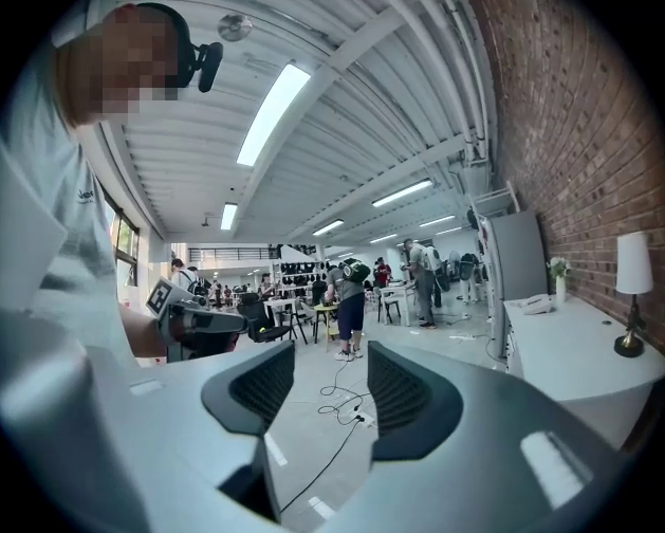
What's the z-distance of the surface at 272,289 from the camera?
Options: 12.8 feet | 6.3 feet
12.8 feet
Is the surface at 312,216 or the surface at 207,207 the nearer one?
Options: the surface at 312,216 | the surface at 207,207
the surface at 207,207
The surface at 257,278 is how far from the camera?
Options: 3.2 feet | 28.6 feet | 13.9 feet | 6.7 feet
13.9 feet
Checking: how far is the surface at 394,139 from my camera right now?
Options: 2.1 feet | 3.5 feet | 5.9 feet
5.9 feet
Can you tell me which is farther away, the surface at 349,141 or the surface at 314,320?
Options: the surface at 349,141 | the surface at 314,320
the surface at 314,320
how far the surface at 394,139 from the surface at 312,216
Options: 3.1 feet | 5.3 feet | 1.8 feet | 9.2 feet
9.2 feet
